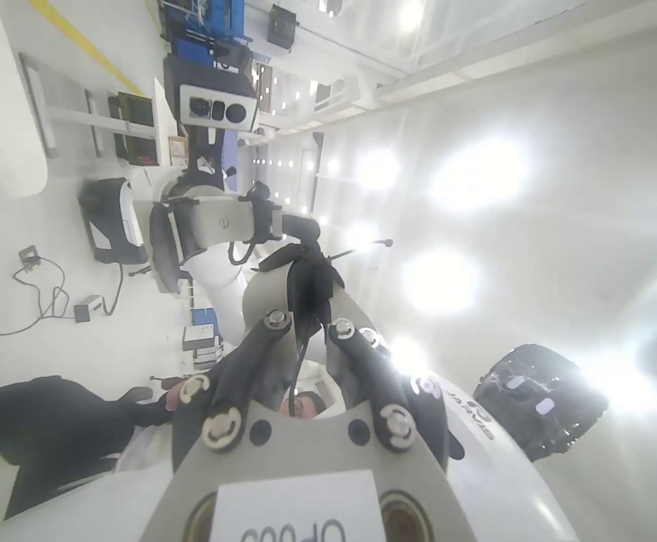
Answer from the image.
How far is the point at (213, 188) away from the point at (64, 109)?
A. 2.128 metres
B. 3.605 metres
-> A
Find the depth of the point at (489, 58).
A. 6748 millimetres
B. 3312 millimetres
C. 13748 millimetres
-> B
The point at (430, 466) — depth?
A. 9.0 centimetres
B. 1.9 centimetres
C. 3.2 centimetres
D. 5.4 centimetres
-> D
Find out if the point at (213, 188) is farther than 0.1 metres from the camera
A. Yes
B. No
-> A
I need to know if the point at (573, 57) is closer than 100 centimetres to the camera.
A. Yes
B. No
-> B
